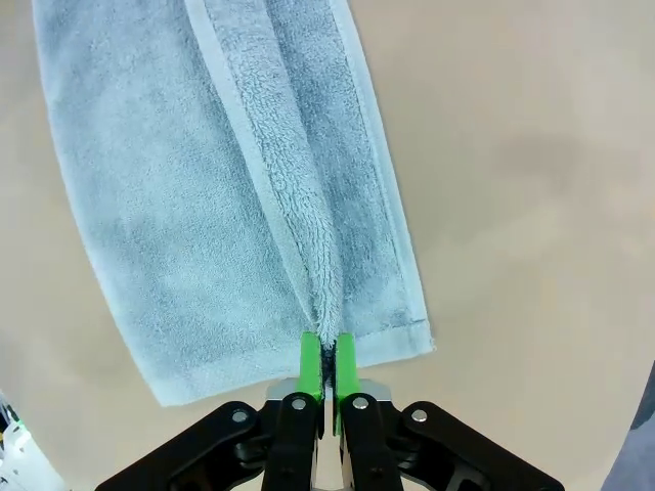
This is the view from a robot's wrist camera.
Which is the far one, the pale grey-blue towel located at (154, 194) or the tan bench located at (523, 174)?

pale grey-blue towel

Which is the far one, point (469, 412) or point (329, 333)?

point (469, 412)

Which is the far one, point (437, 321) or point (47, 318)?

point (47, 318)

